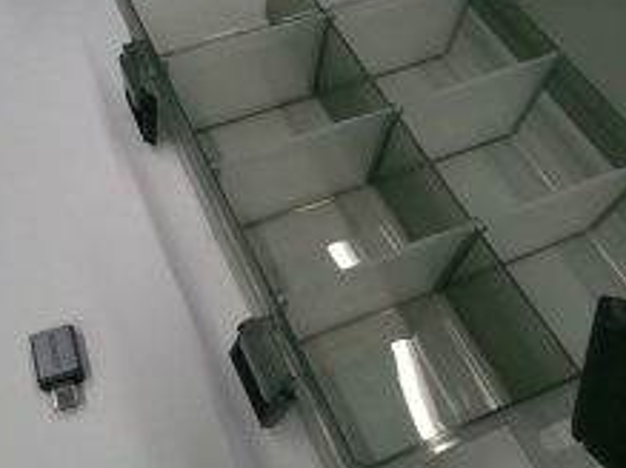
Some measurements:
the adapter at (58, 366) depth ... 18.4cm.
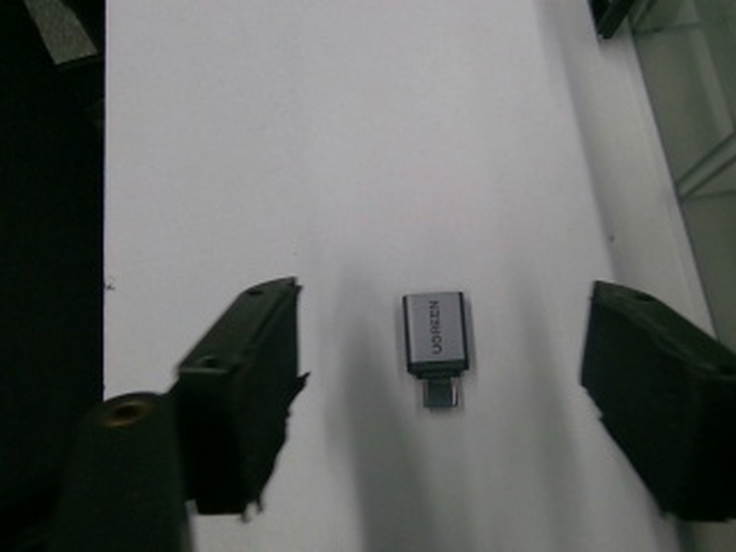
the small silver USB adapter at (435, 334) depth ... 11.5cm.
